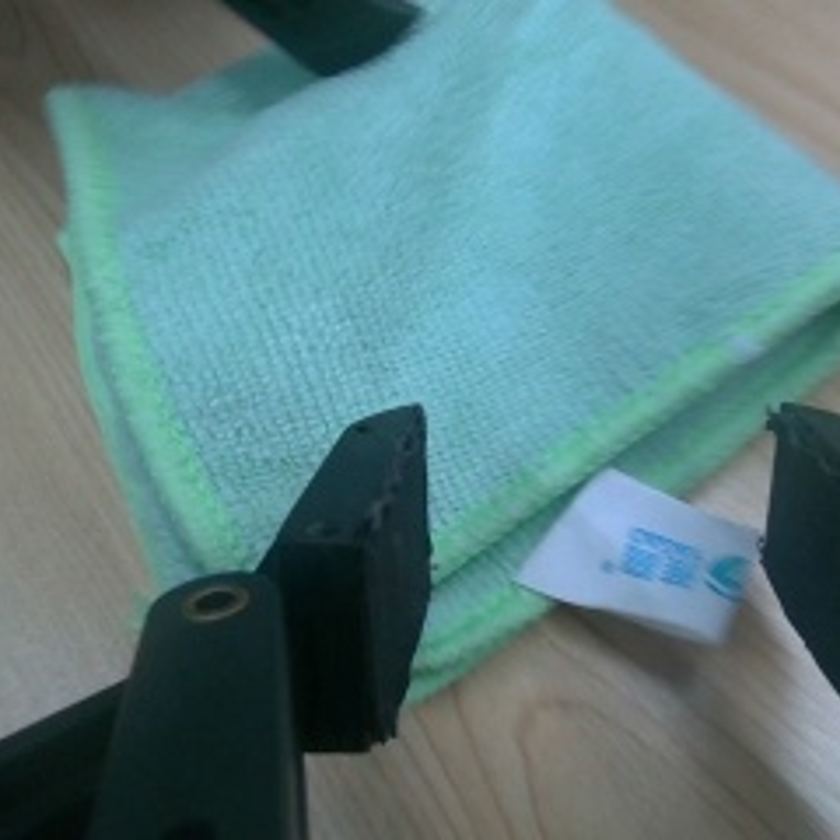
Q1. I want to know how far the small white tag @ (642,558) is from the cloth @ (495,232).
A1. About 59 millimeters.

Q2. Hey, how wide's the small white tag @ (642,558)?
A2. It measures about 29 millimeters.

